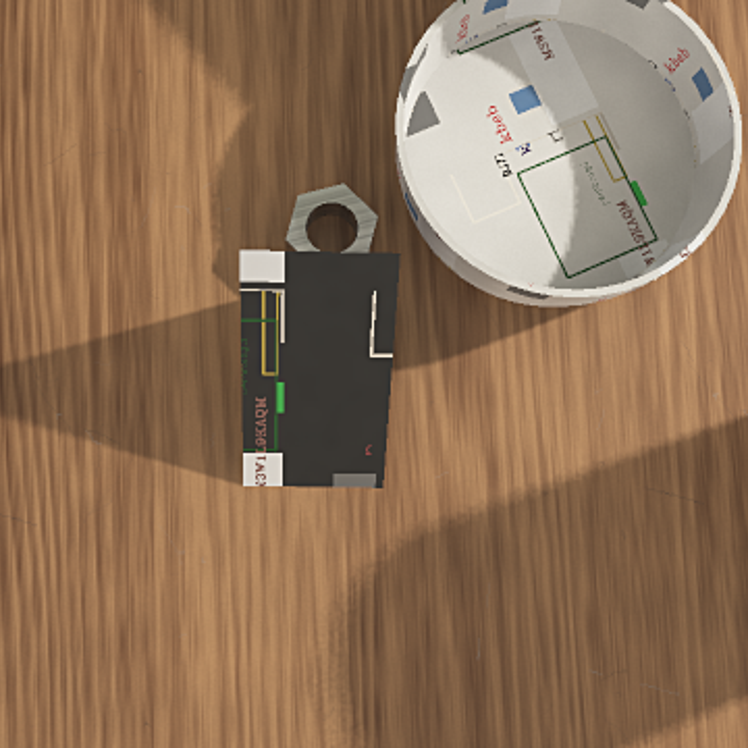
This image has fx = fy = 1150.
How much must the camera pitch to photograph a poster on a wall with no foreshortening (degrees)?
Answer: 80 degrees
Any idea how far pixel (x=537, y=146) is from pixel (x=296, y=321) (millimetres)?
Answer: 107 millimeters
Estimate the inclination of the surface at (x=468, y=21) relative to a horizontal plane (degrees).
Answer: 83 degrees
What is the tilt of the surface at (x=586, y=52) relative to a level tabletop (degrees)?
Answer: 0 degrees
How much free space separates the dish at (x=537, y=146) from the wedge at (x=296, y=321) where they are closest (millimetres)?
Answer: 18 millimeters
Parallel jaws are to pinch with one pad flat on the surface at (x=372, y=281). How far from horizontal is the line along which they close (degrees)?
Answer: 47 degrees
